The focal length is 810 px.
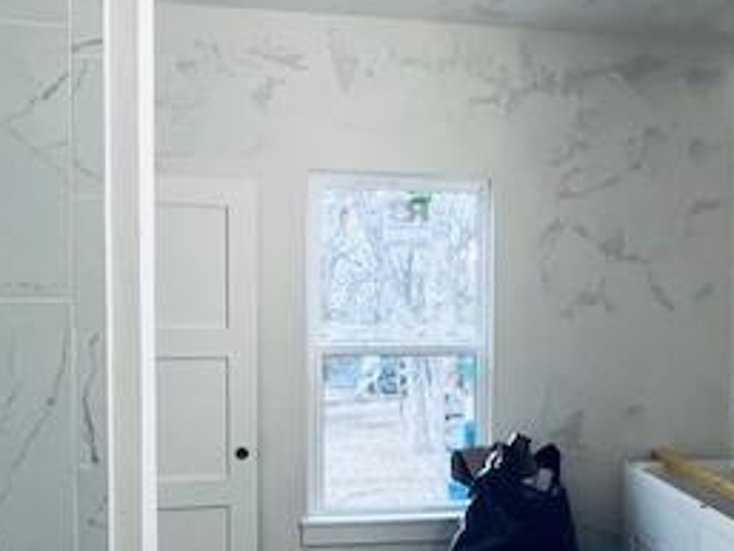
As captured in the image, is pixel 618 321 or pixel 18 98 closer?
pixel 18 98

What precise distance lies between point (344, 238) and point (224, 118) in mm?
601

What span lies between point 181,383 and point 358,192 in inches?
38.1

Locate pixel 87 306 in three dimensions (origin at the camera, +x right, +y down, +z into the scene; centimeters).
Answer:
(-53, 7, 168)

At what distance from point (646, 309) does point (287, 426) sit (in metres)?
1.47

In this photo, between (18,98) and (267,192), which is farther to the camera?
(267,192)

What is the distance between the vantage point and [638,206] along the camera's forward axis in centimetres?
309

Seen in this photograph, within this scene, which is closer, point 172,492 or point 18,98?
point 18,98

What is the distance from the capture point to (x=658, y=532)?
2565 millimetres

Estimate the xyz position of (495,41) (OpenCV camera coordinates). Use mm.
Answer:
(511, -877, 3122)

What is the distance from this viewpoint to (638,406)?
120 inches

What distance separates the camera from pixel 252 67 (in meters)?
3.10

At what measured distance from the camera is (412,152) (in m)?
3.11

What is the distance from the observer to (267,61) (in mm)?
3103

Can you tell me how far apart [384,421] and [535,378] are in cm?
62

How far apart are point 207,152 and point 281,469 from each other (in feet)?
3.89

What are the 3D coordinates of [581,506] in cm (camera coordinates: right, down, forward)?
(85, 92, 302)

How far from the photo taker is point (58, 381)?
168 centimetres

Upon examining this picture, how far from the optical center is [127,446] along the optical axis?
5.58 feet

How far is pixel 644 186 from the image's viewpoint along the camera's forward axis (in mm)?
3097

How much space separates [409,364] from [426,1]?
4.36 ft
